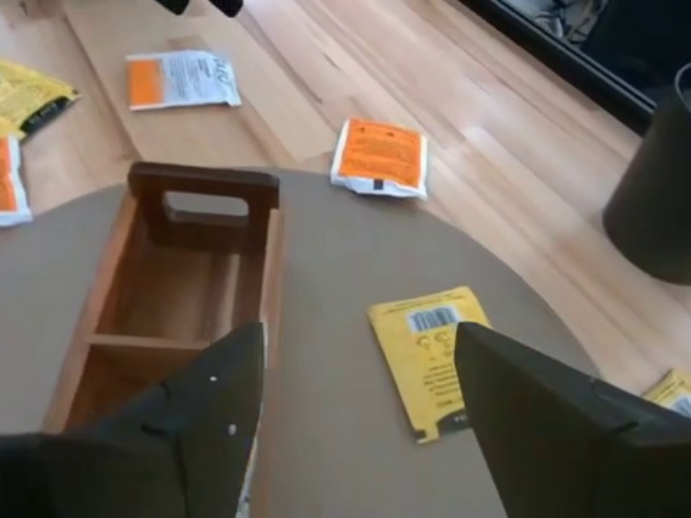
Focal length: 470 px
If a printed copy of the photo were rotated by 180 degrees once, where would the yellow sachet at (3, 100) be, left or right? right
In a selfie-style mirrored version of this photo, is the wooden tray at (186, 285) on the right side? yes
